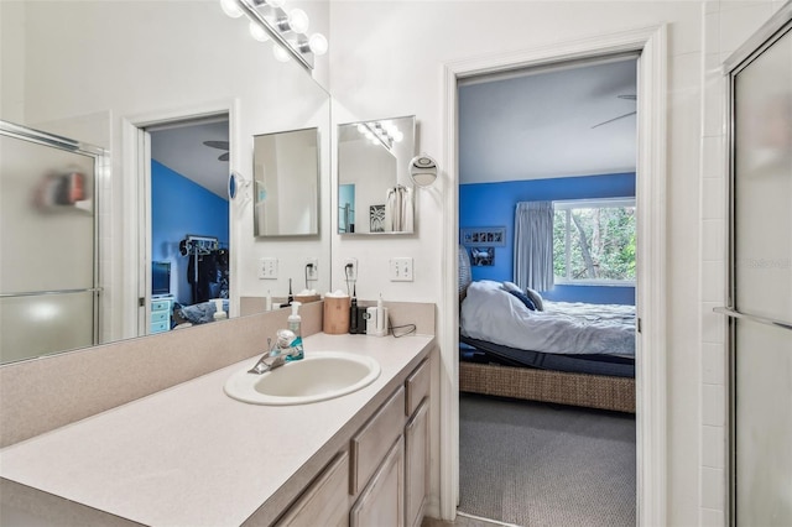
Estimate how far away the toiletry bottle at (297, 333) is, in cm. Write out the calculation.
Opposite edges: (295, 301), (295, 360)
Actual span across the line of sight ≈ 21.6 cm
Span in the image = 360 − 301 = 59 px
Focal length ≈ 350 px
Depth = focal length × actual span ÷ span in the image = 350 × 21.6 ÷ 59 = 128.1 cm
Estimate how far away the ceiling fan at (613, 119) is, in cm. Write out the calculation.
Opposite edges: (591, 126), (636, 110)
Actual span across the line of sight ≈ 40.8 cm
Span in the image = √((636 − 591)² + (126 − 110)²) = 48 px
Depth = focal length × actual span ÷ span in the image = 350 × 40.8 ÷ 48 = 297.5 cm
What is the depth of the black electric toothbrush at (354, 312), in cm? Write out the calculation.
Opposite edges: (354, 283), (352, 334)
Actual span across the line of sight ≈ 24.2 cm
Span in the image = √((354 − 352)² + (334 − 283)²) = 51 px
Depth = focal length × actual span ÷ span in the image = 350 × 24.2 ÷ 51 = 166.1 cm
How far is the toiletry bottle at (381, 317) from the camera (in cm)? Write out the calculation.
Opposite edges: (382, 294), (382, 336)
Actual span across the line of sight ≈ 19.3 cm
Span in the image = 336 − 294 = 42 px
Depth = focal length × actual span ÷ span in the image = 350 × 19.3 ÷ 42 = 160.8 cm
